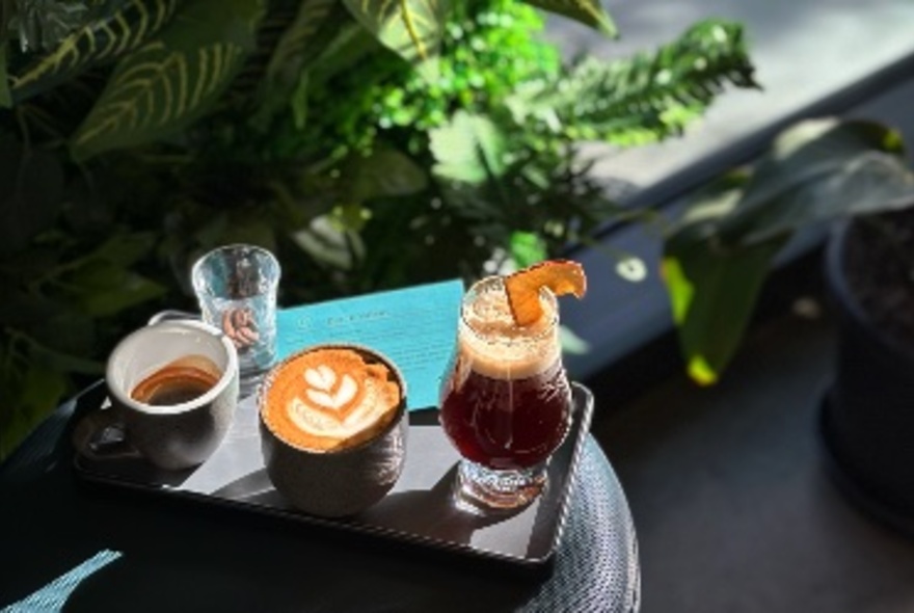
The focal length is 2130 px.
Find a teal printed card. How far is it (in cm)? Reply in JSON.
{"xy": [386, 331], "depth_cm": 135.0}
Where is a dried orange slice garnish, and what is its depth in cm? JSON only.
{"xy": [538, 281], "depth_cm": 118.2}
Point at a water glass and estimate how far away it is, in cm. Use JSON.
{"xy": [241, 304], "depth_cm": 132.6}
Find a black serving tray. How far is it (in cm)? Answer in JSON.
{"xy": [384, 520], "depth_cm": 123.5}
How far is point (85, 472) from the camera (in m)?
1.268
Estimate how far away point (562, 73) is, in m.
1.756
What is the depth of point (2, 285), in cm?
152.8
